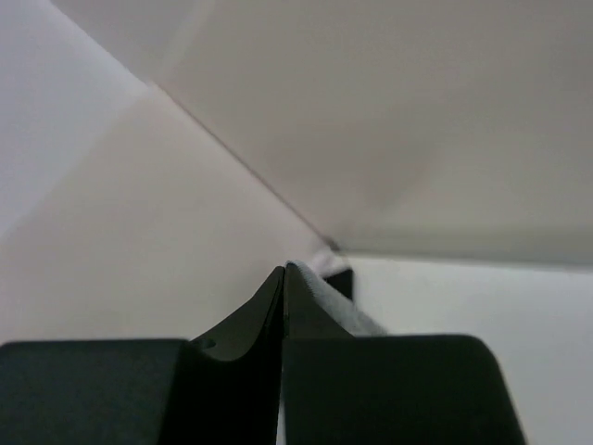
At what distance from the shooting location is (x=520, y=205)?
18.51 inches

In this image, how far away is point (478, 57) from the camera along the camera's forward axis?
344 mm

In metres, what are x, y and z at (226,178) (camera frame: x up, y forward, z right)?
(0.109, 0.838, -0.164)

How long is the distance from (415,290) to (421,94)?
371 millimetres

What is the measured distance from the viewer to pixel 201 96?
27.39 inches

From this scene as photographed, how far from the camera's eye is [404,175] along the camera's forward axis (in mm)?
554

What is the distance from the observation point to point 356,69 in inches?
17.14

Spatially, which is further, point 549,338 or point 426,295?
point 426,295

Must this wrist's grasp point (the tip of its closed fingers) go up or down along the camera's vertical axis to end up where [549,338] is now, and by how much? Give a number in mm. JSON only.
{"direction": "down", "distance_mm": 123}

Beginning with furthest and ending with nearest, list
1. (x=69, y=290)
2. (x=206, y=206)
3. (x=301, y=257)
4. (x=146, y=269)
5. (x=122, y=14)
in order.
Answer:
(x=301, y=257)
(x=206, y=206)
(x=146, y=269)
(x=69, y=290)
(x=122, y=14)

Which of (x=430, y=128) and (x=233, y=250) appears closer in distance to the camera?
(x=430, y=128)

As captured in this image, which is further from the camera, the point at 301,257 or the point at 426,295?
the point at 301,257

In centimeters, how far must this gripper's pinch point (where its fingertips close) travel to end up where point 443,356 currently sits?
11.8

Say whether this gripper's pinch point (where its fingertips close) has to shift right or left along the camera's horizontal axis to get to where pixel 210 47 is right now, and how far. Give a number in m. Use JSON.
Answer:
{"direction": "left", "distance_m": 0.130}

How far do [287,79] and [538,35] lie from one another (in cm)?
31.2

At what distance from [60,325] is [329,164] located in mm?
565

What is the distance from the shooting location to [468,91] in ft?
1.242

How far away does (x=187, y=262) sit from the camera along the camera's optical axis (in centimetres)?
78.6

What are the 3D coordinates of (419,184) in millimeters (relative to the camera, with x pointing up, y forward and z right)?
(63, 552, 184)

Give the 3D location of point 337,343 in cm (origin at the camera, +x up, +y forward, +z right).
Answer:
(-1.1, 3.4, 0.4)

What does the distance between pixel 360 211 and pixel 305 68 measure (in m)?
0.323

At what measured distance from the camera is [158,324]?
75.1 cm

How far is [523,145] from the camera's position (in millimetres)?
395

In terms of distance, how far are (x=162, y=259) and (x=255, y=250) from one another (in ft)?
0.714

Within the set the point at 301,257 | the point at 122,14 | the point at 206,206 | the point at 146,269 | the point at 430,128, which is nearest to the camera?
the point at 430,128

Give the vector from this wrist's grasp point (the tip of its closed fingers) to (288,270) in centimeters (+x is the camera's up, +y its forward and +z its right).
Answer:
(0.2, -0.9, 0.1)

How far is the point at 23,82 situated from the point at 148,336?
52.2 centimetres
